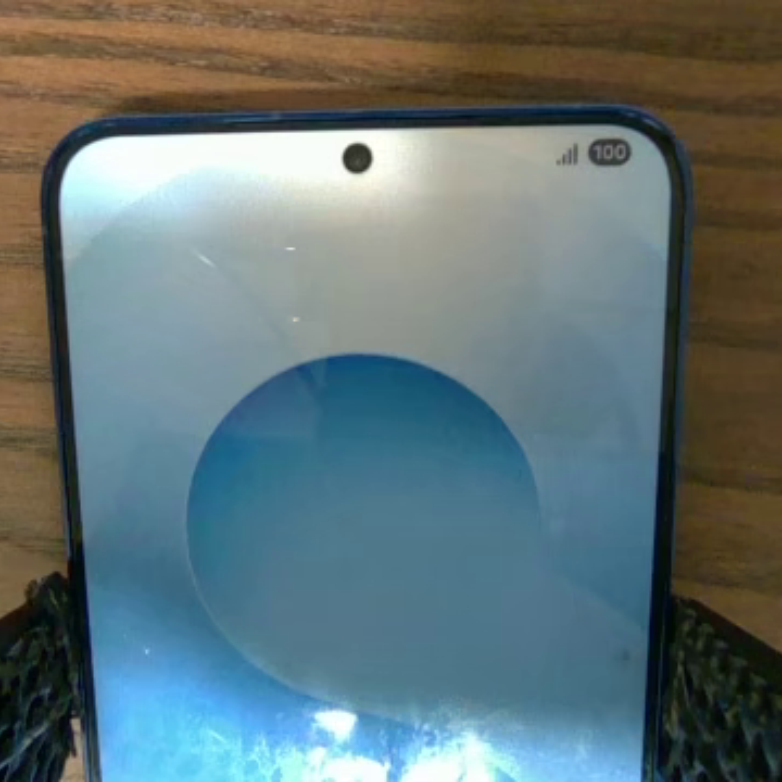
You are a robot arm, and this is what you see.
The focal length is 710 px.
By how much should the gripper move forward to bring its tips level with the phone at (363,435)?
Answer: About 6 millimeters along the axis.
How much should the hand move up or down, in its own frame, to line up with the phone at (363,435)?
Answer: It's 29 millimeters up in the gripper's frame.
